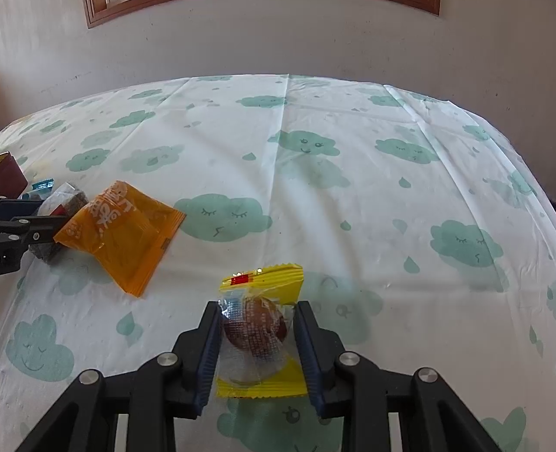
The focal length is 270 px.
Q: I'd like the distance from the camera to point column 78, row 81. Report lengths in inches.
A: about 38.4 in
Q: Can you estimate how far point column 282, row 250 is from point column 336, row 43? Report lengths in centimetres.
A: about 102.0 cm
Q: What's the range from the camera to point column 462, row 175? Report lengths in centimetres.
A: about 22.1 cm
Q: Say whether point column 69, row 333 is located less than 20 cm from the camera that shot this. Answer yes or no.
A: yes
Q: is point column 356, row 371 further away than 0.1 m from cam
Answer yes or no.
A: no
